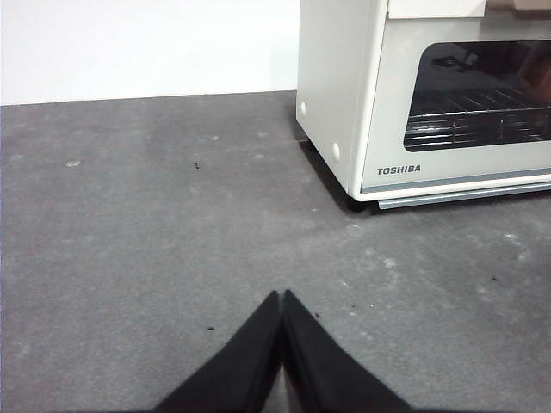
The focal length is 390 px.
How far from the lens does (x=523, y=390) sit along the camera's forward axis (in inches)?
9.02

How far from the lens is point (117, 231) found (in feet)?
1.155

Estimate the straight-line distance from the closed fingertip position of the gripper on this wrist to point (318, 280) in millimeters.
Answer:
184

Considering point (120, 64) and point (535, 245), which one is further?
point (120, 64)

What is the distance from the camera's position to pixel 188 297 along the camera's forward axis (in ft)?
0.939

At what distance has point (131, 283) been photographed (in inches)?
11.70

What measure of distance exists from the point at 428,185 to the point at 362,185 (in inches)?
2.57

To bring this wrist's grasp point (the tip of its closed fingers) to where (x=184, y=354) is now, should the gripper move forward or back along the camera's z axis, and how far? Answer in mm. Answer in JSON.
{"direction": "forward", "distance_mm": 123}

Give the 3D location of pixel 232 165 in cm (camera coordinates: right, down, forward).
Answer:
(-6.0, -5.0, 46.7)

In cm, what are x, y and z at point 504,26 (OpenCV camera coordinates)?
(16.4, -13.4, 29.0)

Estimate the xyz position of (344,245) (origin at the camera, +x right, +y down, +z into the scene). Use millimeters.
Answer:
(55, 34, 340)

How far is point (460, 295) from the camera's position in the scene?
29.3 cm

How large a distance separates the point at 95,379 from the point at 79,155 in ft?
1.089

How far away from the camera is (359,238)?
349 mm

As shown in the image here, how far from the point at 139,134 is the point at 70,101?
20.6 centimetres

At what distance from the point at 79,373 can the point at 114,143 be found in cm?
35.0

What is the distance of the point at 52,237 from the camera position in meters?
0.343

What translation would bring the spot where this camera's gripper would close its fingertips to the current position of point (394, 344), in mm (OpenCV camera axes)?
(72, 60, 132)

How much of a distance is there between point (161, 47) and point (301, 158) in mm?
334

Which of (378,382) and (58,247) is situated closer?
(378,382)

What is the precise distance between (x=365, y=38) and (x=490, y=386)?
24.4 cm

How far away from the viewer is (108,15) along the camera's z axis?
1.962 feet

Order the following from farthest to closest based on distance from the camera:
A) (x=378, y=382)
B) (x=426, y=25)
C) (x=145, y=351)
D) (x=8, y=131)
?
1. (x=8, y=131)
2. (x=426, y=25)
3. (x=145, y=351)
4. (x=378, y=382)

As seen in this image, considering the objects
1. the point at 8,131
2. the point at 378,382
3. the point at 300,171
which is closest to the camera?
the point at 378,382

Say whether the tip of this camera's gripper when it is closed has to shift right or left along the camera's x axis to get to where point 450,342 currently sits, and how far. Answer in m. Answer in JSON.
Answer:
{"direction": "right", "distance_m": 0.109}

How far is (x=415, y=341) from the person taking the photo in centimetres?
25.8

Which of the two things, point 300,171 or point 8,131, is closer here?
point 300,171
